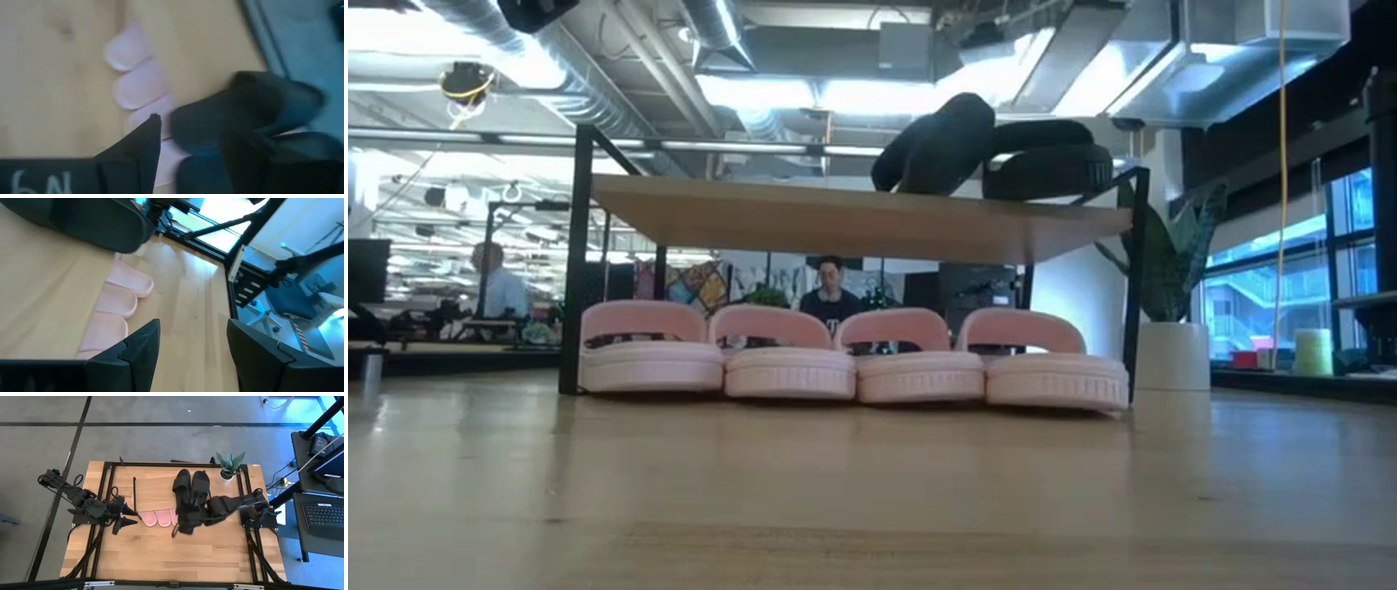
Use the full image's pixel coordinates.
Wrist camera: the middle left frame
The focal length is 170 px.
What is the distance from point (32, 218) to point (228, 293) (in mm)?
576

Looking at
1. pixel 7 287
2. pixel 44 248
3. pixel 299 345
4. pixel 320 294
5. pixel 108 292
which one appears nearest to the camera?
pixel 7 287

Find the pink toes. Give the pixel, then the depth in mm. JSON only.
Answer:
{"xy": [123, 295], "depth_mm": 420}

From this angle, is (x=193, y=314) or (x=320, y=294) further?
(x=320, y=294)

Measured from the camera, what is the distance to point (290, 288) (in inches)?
66.22

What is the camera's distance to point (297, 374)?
4.6 centimetres

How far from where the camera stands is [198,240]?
75.0cm

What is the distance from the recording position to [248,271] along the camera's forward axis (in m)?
0.770

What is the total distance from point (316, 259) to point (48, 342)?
2.805 ft

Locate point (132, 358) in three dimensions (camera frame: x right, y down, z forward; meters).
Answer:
(-0.015, 0.022, 0.062)

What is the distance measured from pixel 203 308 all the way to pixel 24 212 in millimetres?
448

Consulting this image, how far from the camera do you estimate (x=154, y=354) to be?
0.090 metres

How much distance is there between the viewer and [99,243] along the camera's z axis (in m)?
0.287

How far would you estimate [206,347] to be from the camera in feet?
1.464

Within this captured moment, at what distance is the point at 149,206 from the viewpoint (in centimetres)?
64.1

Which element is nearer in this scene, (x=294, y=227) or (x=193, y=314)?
(x=193, y=314)

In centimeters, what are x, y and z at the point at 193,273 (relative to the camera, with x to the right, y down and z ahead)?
(7.1, -8.7, 63.4)

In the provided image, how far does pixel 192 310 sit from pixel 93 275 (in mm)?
310
